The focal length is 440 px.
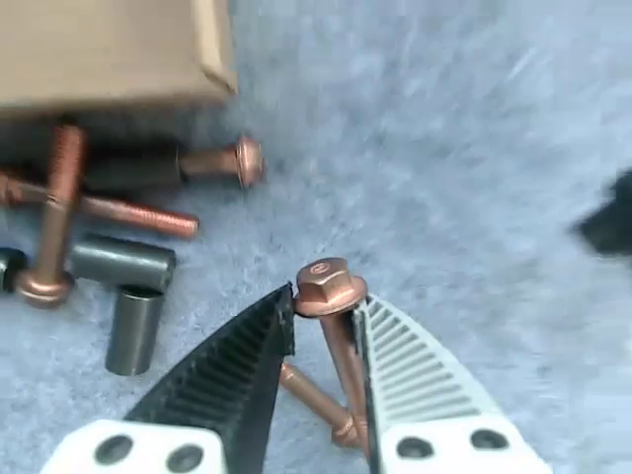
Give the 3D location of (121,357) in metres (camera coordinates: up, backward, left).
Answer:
(-0.048, -0.177, 0.077)

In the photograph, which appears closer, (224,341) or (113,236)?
(224,341)

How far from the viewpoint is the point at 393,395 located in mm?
89

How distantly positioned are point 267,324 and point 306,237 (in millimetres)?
76

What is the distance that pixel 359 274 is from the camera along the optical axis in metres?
0.19

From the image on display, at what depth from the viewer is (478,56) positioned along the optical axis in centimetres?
17.5

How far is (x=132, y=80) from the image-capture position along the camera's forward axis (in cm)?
12.4

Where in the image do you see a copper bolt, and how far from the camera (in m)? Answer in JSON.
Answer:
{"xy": [333, 297], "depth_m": 0.124}

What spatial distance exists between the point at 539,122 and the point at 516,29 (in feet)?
0.12

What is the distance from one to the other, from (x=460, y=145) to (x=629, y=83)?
0.245 ft

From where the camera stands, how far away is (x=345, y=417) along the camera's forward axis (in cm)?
19.8

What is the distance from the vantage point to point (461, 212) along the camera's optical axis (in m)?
0.19

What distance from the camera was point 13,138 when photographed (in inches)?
6.61

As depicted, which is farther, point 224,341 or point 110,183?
point 110,183

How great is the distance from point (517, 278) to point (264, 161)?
0.408ft

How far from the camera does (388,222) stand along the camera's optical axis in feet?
0.62

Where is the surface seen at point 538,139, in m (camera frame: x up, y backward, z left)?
(0.040, -0.187, -0.092)
